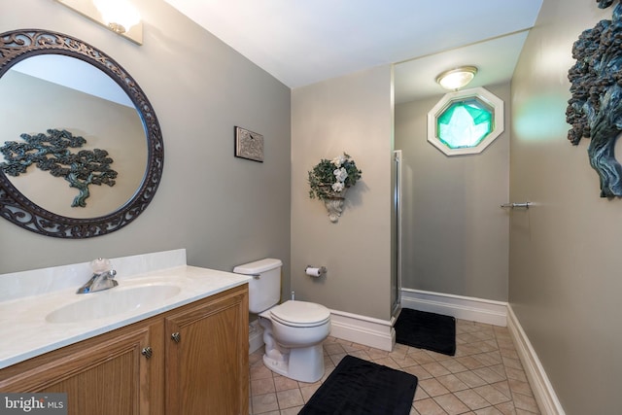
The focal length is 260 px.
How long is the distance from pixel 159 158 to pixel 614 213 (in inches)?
79.6

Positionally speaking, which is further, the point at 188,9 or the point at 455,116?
the point at 455,116

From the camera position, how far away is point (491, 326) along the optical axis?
2.61m

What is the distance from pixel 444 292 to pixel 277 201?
210cm

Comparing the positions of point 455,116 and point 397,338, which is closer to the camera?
point 397,338

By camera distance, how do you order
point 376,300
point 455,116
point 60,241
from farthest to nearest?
1. point 455,116
2. point 376,300
3. point 60,241

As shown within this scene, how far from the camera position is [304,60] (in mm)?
2193

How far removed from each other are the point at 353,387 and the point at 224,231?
139cm

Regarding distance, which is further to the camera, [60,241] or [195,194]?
[195,194]

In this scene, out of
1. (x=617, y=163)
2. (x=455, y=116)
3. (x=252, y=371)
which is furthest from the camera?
(x=455, y=116)

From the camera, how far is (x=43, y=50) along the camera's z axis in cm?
110

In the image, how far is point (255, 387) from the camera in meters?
1.75

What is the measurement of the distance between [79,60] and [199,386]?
1.57 metres

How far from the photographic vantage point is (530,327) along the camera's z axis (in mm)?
1847

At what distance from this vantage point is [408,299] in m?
3.06

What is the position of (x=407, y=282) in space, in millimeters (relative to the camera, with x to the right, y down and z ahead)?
(1147, 888, 3092)

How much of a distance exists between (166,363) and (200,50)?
1.84 m

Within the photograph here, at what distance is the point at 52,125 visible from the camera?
3.69 feet

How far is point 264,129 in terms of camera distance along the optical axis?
7.60ft

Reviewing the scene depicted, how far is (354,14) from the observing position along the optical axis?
5.49 feet

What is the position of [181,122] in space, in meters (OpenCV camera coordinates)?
(-0.82, -0.53, 1.65)

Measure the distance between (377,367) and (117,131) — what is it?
89.1 inches

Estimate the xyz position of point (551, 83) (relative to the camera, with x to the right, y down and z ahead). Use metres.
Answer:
(1.31, -0.68, 1.42)
